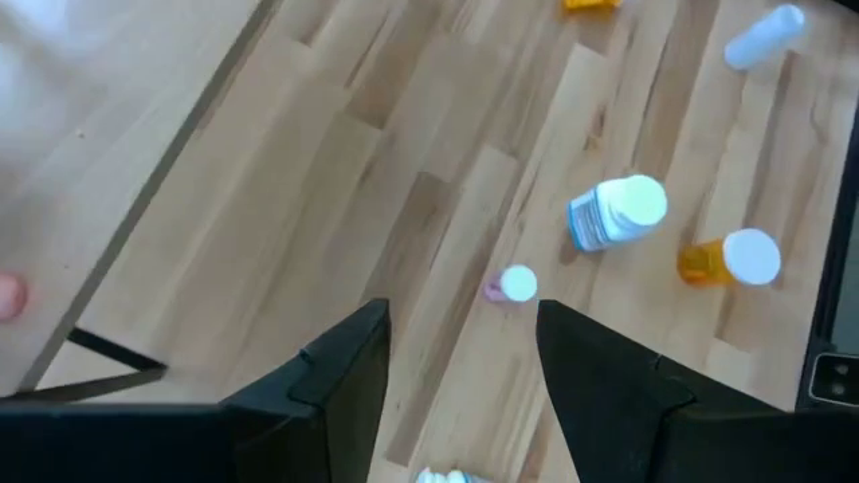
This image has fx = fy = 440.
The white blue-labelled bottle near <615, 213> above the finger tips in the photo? yes
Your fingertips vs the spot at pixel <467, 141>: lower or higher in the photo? lower
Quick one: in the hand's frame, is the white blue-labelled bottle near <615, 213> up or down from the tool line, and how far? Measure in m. 0.033 m down
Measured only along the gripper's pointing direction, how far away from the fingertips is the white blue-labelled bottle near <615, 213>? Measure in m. approx. 0.218 m
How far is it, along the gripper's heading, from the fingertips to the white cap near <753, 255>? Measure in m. approx. 0.225 m
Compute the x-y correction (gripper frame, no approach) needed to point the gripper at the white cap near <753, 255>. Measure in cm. 24.6 cm to the right; 7.0 cm down
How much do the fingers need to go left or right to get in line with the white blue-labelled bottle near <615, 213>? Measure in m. 0.126 m to the right
